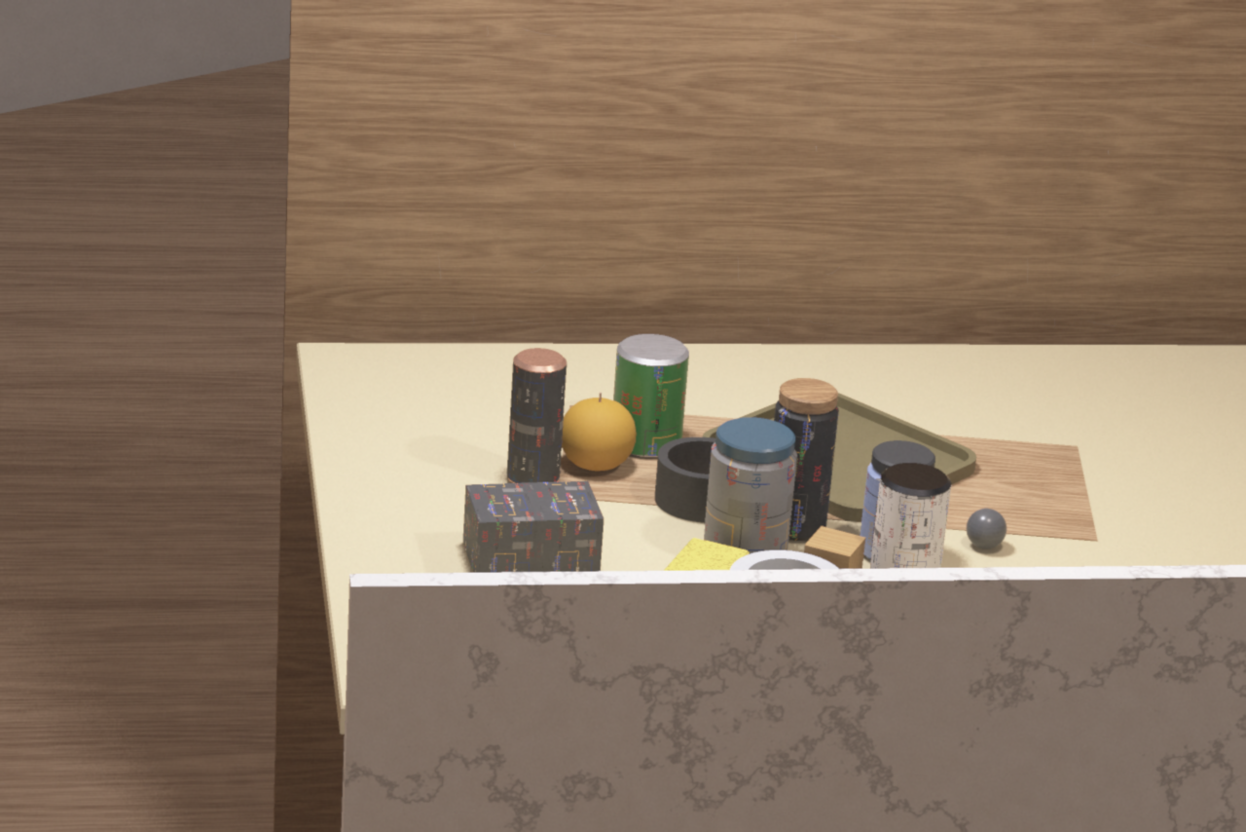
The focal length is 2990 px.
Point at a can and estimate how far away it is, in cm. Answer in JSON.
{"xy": [652, 389], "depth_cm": 301.5}
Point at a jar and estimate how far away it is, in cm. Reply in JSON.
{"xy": [812, 449], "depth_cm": 285.9}
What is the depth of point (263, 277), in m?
5.54
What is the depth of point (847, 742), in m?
2.42
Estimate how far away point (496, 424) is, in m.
3.11
